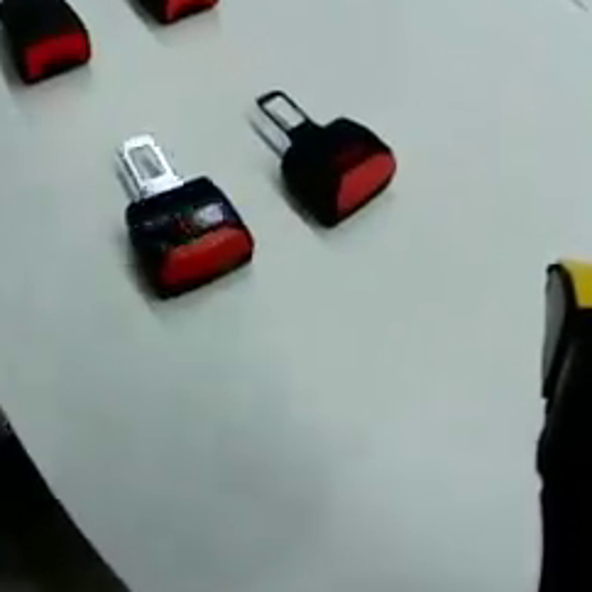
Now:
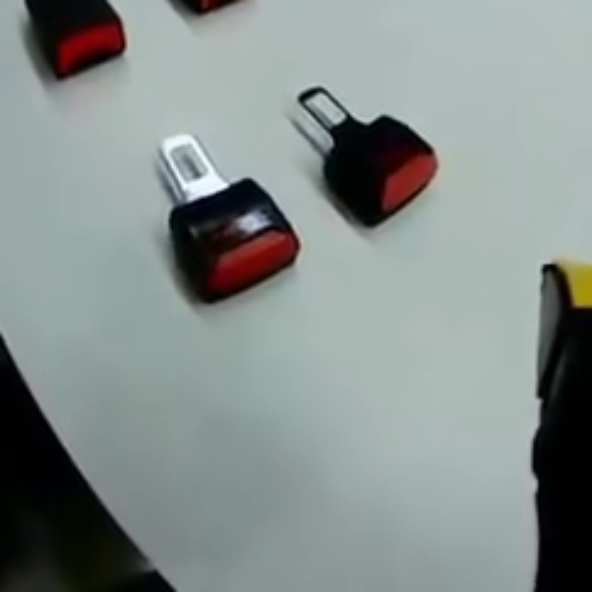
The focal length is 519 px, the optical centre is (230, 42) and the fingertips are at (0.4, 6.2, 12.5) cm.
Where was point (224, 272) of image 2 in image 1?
[179, 268]
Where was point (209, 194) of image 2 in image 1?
[164, 191]
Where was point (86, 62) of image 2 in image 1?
[53, 69]
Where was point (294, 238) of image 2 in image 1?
[248, 235]
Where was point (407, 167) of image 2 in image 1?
[364, 167]
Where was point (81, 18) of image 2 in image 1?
[50, 27]
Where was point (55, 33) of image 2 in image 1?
[24, 41]
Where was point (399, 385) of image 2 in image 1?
[356, 382]
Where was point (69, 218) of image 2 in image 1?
[31, 217]
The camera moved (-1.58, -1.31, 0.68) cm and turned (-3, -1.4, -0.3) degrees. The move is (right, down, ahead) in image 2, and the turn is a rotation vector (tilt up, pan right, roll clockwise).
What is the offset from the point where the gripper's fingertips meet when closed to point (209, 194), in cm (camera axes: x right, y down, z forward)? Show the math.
In image 1: (164, 191)
Lens distortion: small
Corrected for the turn = (164, 191) rotated by (3, 1.4, 0.3) degrees = (177, 161)
Shift in y = 161 - 194 = -33 px
Pixels from centre = 161 - 42 = 119 px
Depth = (focal length · move down - pixels from centre · move ahead) / shift = (519 · (-1.31) - 119 · 0.68) / (-33) = (-679.89 - 80.92) / (-33) = -760.81 / (-33) = 23.1 cm
Right of the camera ≈ -1.0 cm
Down from the camera ≈ 7.0 cm
Offset = (right, down, depth) - fingertips = (-1.0, 7.0, 23.1) - (0.4, 6.2, 12.5) = (-1.4, 0.8, 10.6) cm
If I closed now, would that point be between the fingertips? no
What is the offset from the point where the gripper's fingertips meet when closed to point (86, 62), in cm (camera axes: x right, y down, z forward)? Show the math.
In image 1: (53, 69)
Lens distortion: small
Corrected for the turn = (53, 69) rotated by (3, 1.4, 0.3) degrees = (67, 41)
Shift in y = 41 - 62 = -21 px
Pixels from centre = 41 - 42 = -1 px
Depth = (focal length · move down - pixels from centre · move ahead) / shift = (519 · (-1.31) - (-1) · 0.68) / (-21) = (-679.89 - (-0.68)) / (-21) = -679.21 / (-21) = 32.3 cm
Right of the camera ≈ -9.2 cm
Down from the camera ≈ 1.3 cm
Offset = (right, down, depth) - fingertips = (-9.2, 1.3, 32.3) - (0.4, 6.2, 12.5) = (-9.6, -4.9, 19.8) cm
If I closed now, would that point be between the fingertips? no
